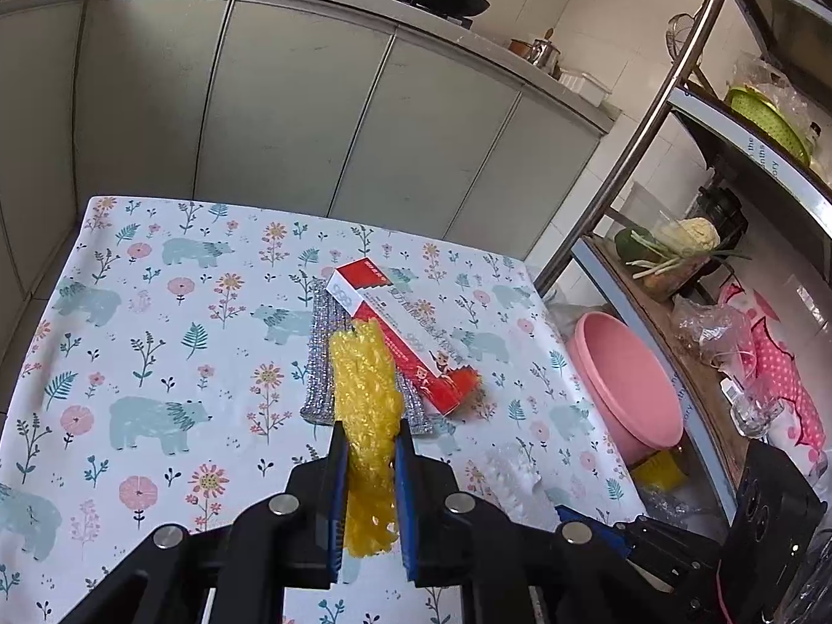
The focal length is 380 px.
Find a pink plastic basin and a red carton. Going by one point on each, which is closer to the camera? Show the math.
Pink plastic basin: at (637, 401), depth ≈ 49.8 cm
Red carton: at (421, 348), depth ≈ 27.6 cm
Depths: 27.6 < 49.8
Closer: red carton
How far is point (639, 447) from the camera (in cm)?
35.4
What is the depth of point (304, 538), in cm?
7.2
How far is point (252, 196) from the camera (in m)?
0.971
